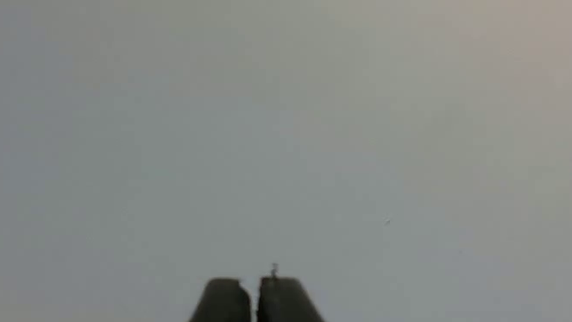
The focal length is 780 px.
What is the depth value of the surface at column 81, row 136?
54.9 cm.
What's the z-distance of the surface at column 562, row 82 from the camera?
59.7 cm.
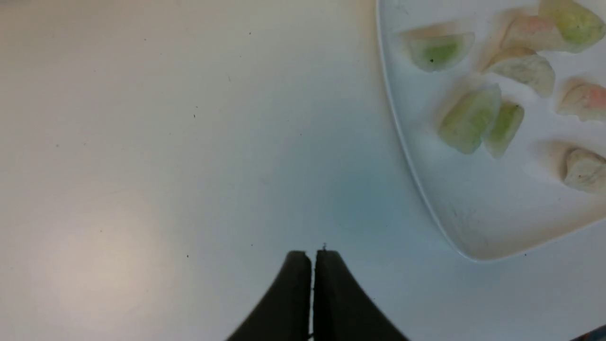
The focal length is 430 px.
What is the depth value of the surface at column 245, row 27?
29.4 cm.
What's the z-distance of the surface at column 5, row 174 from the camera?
26.0 cm.
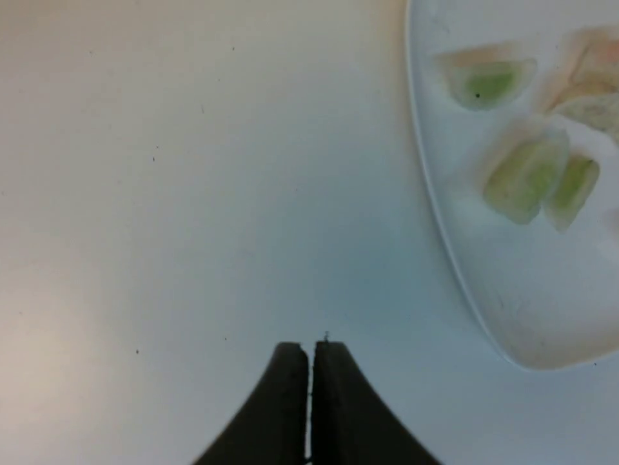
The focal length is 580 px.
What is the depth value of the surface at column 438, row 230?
32.1 cm.
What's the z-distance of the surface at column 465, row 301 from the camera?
32.4 cm.
